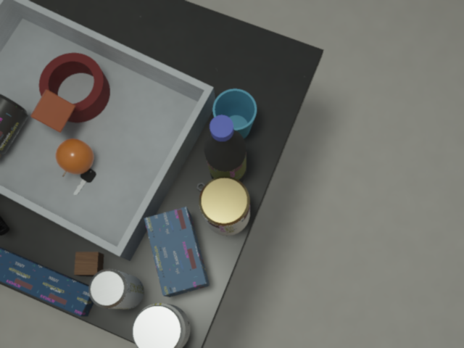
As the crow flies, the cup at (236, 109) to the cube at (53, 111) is twenty-nine centimetres.
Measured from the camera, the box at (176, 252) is eighty-three centimetres away.
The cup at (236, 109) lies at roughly ninety-four centimetres from the camera.
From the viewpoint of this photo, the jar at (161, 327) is seventy-eight centimetres away.
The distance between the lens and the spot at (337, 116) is one hundred sixty-one centimetres.
